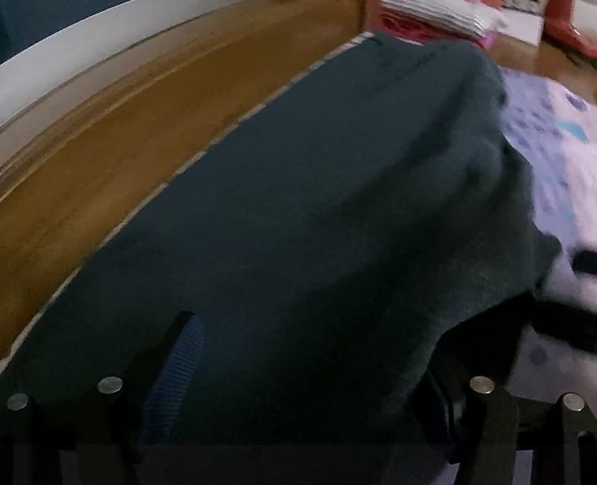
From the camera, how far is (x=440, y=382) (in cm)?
7.6

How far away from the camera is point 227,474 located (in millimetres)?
102

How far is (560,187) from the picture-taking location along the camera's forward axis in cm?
21.2

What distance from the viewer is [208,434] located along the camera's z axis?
0.118m

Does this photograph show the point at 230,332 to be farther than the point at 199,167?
No

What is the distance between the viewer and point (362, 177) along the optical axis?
212 millimetres

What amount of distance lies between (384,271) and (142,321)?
12.3 cm

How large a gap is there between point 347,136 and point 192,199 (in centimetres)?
12.2

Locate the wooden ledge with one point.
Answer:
[87, 165]

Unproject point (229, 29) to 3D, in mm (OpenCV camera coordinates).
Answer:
(-64, -198, 269)

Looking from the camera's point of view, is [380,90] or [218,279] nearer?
[218,279]

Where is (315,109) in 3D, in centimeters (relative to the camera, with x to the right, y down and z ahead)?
(1.5, -11.3, 27.4)

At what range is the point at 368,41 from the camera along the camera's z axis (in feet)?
1.225

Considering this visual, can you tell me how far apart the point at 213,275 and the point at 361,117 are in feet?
0.574

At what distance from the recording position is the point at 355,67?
1.073 feet

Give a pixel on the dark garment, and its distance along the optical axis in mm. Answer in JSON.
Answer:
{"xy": [297, 215], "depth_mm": 195}

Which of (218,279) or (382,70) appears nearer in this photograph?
(218,279)

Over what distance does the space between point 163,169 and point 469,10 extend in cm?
52.7

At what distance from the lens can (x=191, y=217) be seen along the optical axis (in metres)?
0.199
